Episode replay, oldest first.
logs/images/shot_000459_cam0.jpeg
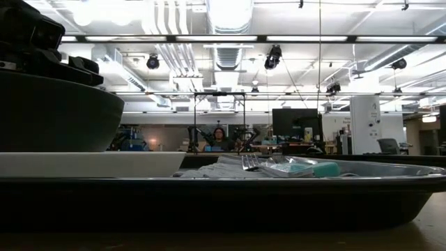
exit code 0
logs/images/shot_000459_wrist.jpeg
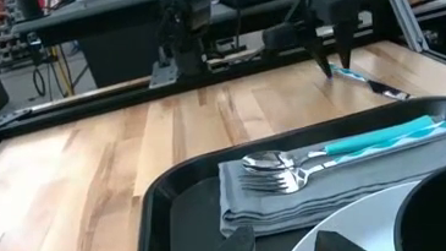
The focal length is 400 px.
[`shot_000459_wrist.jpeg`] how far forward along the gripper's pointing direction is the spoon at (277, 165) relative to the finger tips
~27.9 centimetres.

